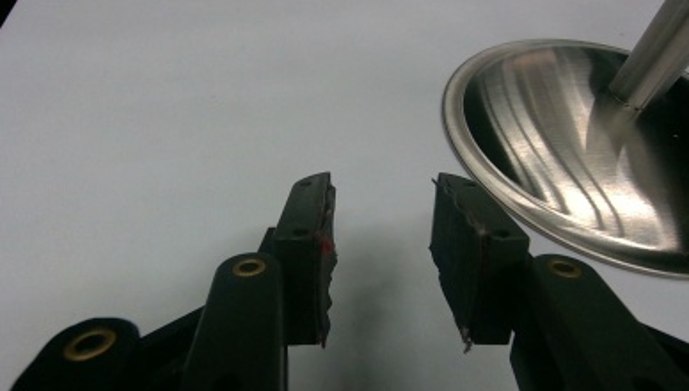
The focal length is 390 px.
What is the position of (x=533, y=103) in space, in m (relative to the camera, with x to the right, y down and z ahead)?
(0.088, -0.043, 0.178)

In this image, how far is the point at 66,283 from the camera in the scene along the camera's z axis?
0.405ft

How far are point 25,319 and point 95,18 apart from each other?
0.191 m

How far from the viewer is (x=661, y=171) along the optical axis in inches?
5.96

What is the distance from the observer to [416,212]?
0.469ft

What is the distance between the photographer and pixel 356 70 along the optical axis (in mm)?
200

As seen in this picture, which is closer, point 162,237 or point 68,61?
point 162,237

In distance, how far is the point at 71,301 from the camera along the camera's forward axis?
0.120m

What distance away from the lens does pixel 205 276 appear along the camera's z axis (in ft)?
0.413

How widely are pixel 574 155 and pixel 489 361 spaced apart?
95 mm

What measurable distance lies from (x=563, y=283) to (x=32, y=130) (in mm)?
206

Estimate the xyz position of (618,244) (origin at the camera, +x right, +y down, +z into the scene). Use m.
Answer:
(0.094, 0.017, 0.131)

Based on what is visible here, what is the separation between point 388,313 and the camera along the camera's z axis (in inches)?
4.66

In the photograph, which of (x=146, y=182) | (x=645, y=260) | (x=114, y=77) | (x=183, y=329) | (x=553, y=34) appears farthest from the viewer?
(x=553, y=34)

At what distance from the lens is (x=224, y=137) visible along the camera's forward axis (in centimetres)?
16.7

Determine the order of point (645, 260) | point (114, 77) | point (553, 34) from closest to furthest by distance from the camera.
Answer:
1. point (645, 260)
2. point (114, 77)
3. point (553, 34)

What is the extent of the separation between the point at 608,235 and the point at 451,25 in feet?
0.508

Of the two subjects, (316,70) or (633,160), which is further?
(316,70)

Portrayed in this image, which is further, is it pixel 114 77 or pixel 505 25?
pixel 505 25

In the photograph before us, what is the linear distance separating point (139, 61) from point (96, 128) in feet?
0.173

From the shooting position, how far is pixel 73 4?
9.46 inches

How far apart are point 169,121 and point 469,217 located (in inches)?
5.71

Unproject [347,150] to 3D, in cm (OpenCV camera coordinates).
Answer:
(0.1, -1.9, 16.3)
